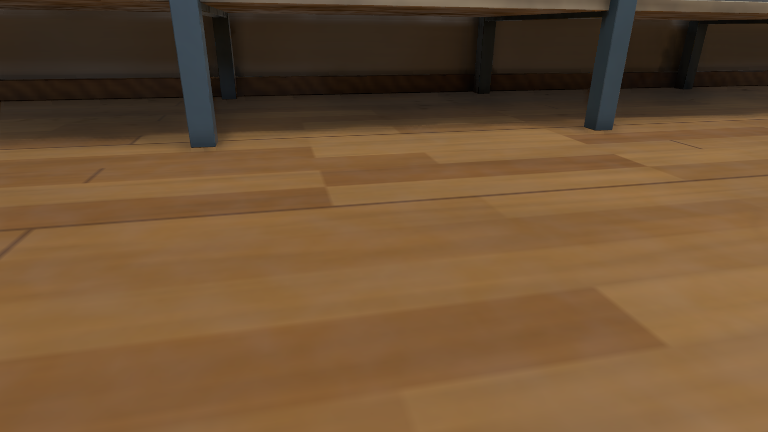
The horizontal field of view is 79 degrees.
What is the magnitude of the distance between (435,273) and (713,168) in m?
0.495

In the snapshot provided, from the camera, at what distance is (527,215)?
455mm

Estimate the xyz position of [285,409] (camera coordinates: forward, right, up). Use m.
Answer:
(0.221, -0.047, -0.092)

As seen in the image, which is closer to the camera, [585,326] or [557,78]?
[585,326]

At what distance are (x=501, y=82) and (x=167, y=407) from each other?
1.320 m

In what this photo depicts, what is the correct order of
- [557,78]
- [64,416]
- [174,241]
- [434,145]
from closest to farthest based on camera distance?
1. [64,416]
2. [174,241]
3. [434,145]
4. [557,78]

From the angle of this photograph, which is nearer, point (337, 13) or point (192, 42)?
point (192, 42)

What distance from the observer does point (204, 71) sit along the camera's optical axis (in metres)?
0.661

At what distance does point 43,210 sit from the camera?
0.456 meters

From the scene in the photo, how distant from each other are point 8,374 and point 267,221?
0.225m

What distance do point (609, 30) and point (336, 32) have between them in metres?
0.690

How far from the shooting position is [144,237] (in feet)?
1.310

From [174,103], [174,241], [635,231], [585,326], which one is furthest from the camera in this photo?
[174,103]

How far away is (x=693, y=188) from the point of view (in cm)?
53.8

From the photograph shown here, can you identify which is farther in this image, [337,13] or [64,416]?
[337,13]

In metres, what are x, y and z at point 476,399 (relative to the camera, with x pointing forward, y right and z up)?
(0.228, 0.045, -0.090)

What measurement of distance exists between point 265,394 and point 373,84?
114.6 cm

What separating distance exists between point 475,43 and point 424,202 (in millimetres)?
982

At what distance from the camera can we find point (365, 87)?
1.281 meters

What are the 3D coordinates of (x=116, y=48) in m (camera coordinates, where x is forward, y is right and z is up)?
(1.124, -0.647, 0.405)

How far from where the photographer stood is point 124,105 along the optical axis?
106.5 cm

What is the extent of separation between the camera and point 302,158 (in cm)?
64.6

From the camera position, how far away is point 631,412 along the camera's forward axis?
0.221 metres
